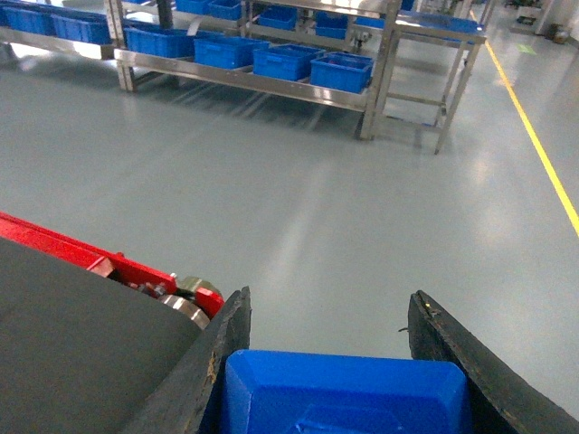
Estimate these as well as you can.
distance from camera to pixel x=150, y=407?
A. 1.6 cm
B. 3.2 cm
C. 12.8 cm
D. 6.4 cm
Answer: D
Please determine how far apart pixel x=346, y=419 and pixel x=353, y=399 are. Measure in cm.
Answer: 0.4 cm
camera distance: pixel x=376, y=107 less than pixel x=251, y=389?
A. No
B. Yes
Answer: A
Give the depth of pixel x=353, y=399 relative to the camera.
A. 2.8 cm
B. 9.1 cm
C. 6.1 cm
D. 4.1 cm
Answer: C
